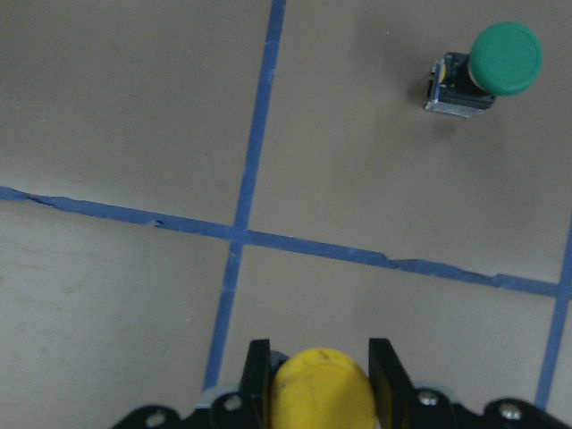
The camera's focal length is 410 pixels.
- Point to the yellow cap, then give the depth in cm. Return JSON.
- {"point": [321, 390], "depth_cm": 13.0}
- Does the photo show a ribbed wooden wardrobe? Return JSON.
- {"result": false}
